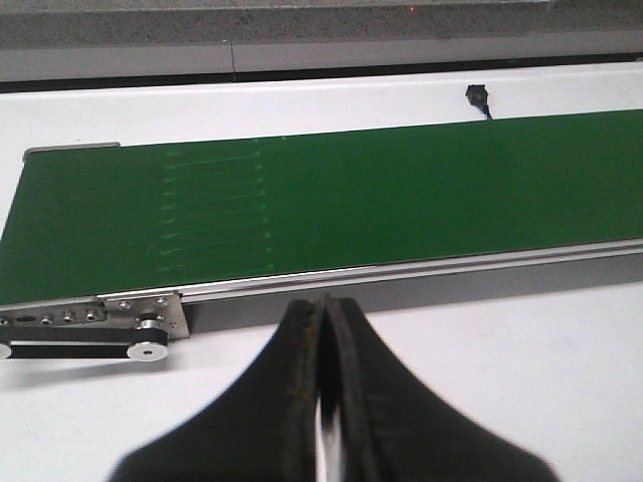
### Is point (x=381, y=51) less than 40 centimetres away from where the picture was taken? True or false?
False.

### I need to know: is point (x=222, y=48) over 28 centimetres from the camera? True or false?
True.

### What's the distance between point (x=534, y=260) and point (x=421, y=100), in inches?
They're about 10.9 inches apart.

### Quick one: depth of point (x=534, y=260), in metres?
That's 0.384 metres.

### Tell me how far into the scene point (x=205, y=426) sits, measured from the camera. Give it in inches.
I'd say 2.6 inches.

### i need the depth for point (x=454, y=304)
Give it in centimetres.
That's 42.0 centimetres.

